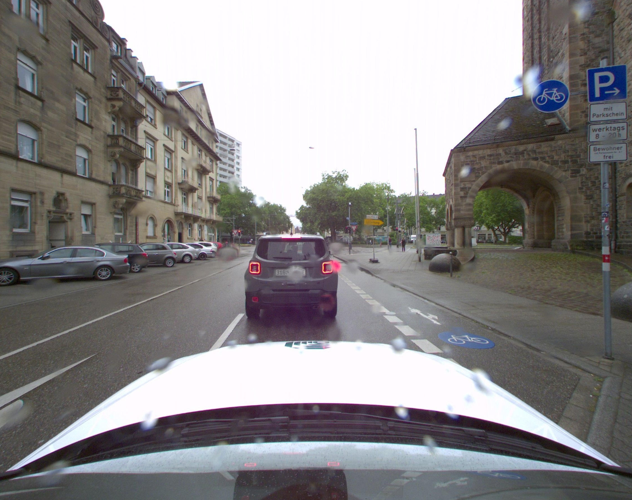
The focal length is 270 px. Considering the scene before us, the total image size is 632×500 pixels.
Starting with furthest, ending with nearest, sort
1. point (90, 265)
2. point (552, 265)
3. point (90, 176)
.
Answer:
point (90, 176) → point (552, 265) → point (90, 265)

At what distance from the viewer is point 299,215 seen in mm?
74612

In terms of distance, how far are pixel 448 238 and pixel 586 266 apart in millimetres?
12033

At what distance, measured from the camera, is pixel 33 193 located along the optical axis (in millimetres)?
13794

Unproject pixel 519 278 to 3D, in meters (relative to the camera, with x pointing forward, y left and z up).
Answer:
(9.37, -6.68, -0.90)

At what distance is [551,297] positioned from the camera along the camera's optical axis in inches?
273

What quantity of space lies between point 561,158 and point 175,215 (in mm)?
32980

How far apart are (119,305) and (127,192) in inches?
688

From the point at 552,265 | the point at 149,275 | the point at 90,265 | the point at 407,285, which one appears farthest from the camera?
the point at 149,275

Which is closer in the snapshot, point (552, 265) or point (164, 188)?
point (552, 265)

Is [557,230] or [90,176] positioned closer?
[557,230]

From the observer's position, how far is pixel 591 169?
14.6m

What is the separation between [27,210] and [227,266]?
35.6 feet

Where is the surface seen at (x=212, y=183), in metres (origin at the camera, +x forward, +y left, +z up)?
(43.57, 17.21, 10.84)

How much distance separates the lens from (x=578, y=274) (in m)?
9.40

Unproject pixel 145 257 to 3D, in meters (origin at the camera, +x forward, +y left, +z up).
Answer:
(13.92, 9.04, -0.40)

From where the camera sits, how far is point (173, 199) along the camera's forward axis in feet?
97.7

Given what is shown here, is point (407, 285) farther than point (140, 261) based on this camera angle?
No

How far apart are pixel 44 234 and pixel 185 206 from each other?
17123 mm

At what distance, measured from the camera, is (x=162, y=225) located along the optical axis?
27273mm

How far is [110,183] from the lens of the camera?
19.5 meters

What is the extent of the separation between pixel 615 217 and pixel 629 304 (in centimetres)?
1349

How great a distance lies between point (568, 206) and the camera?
50.0 feet
